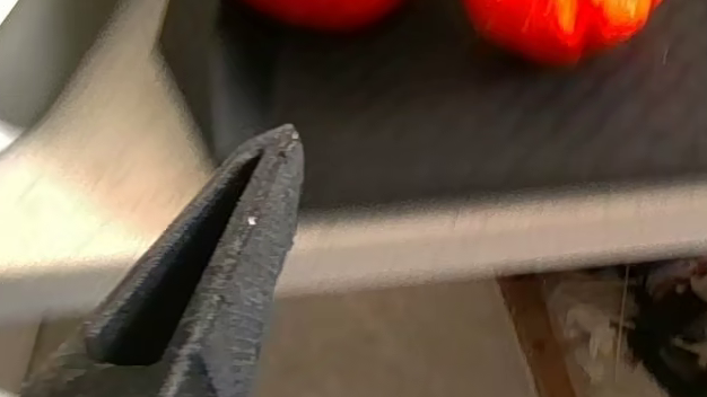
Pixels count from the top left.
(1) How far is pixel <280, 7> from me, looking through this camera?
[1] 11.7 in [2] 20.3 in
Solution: [1]
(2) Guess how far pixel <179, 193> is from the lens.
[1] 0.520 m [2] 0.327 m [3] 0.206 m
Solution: [2]
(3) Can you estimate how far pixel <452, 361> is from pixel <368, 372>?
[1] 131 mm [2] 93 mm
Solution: [1]
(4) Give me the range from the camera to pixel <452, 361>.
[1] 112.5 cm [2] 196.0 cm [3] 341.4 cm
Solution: [1]
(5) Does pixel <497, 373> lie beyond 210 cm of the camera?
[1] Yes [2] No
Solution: [2]
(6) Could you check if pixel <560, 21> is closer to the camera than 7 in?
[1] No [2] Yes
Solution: [1]
